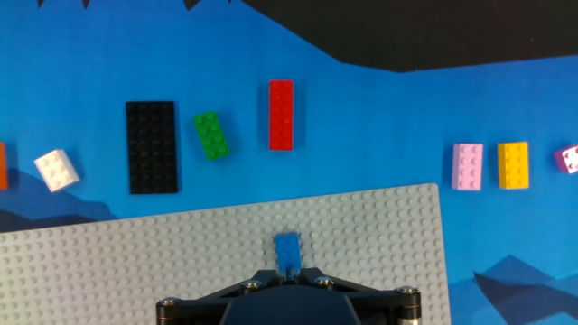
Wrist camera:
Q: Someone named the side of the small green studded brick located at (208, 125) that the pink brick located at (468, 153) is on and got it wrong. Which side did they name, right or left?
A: left
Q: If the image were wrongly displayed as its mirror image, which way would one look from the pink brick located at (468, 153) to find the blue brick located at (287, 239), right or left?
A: right
